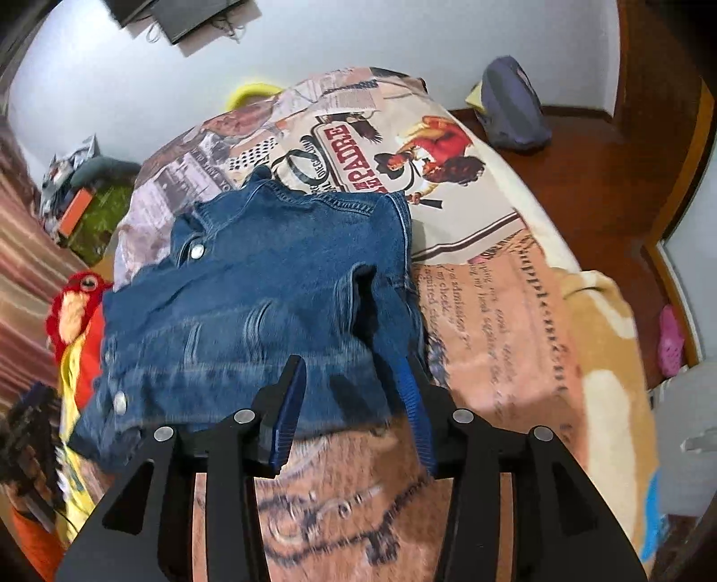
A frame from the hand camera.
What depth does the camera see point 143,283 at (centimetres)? around 33.1 cm
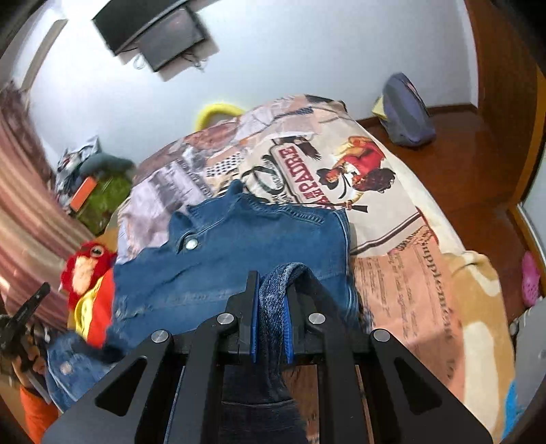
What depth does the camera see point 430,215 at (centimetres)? around 28.2 cm
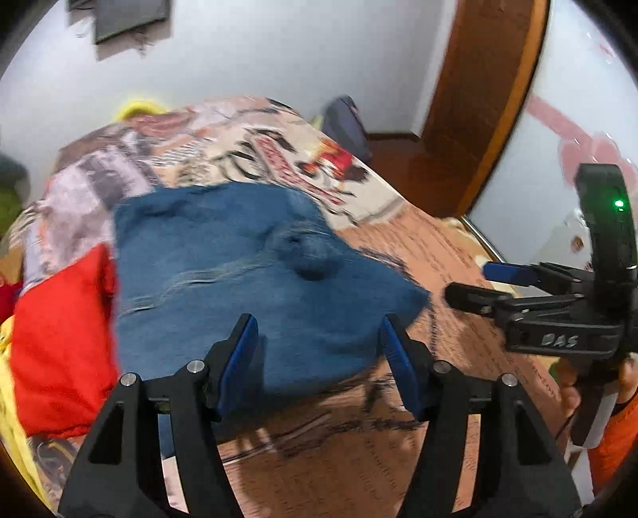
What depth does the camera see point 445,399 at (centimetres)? around 5.9 cm
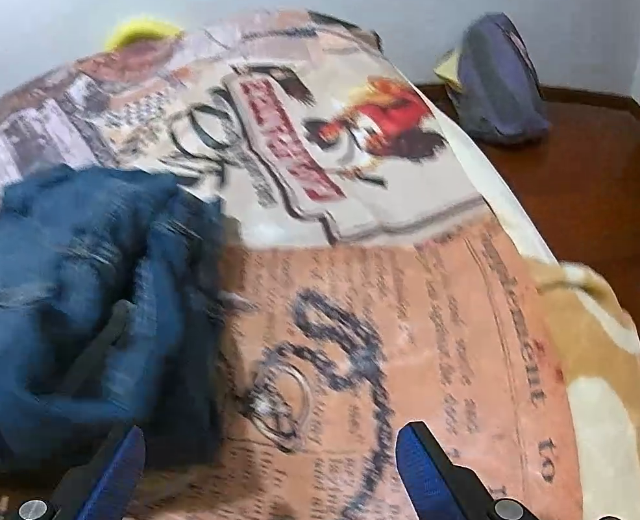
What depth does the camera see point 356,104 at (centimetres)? around 46.4 cm
